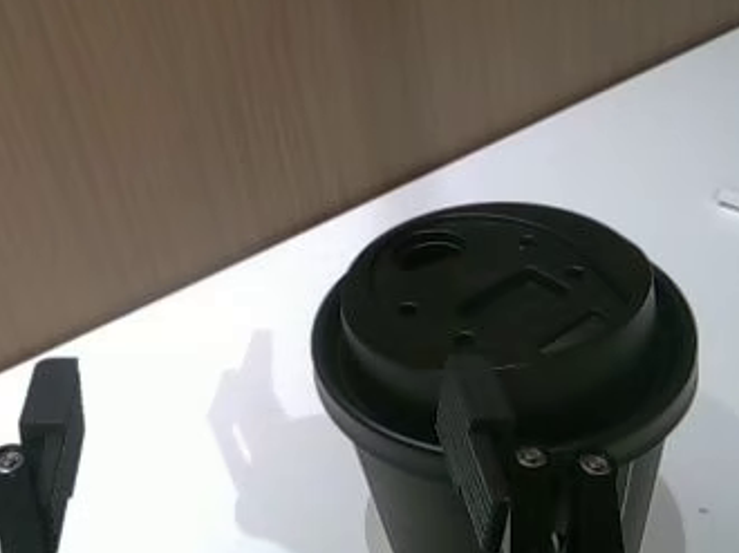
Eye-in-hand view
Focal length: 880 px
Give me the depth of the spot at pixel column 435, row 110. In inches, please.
18.1
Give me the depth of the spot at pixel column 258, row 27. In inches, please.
15.0
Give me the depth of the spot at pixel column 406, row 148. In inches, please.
18.2
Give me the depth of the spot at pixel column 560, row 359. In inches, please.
7.8
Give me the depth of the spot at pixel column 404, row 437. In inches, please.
7.9
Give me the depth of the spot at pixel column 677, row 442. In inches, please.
12.3
